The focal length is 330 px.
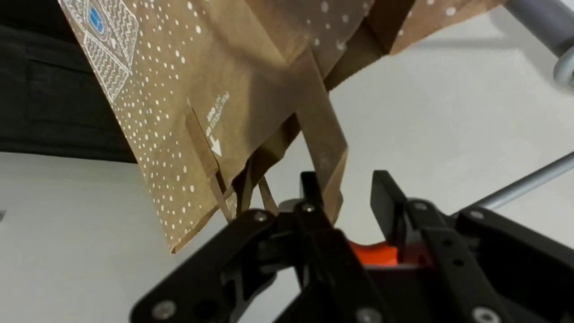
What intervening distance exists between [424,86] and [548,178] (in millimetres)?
332

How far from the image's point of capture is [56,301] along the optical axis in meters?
1.031

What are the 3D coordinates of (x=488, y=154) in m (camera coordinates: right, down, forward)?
(0.260, -0.010, 0.429)

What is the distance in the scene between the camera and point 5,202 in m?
1.098

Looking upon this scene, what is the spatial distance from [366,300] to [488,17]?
492 mm

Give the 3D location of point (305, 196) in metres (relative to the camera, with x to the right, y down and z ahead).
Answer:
(0.007, 0.015, 0.146)

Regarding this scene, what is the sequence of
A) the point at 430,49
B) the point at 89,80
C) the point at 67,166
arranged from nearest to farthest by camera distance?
the point at 430,49
the point at 89,80
the point at 67,166

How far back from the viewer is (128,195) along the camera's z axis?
132.0 centimetres

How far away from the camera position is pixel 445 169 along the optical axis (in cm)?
47.3

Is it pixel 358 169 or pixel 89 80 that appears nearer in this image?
pixel 358 169

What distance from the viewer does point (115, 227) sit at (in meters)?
1.233

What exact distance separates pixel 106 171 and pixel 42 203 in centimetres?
24.0

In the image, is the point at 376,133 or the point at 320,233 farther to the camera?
the point at 376,133

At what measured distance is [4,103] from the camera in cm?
90.9

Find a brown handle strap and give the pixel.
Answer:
(321, 139)

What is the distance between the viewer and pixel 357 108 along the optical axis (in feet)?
1.993

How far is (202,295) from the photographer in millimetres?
84

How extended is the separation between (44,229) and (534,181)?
135.7 centimetres
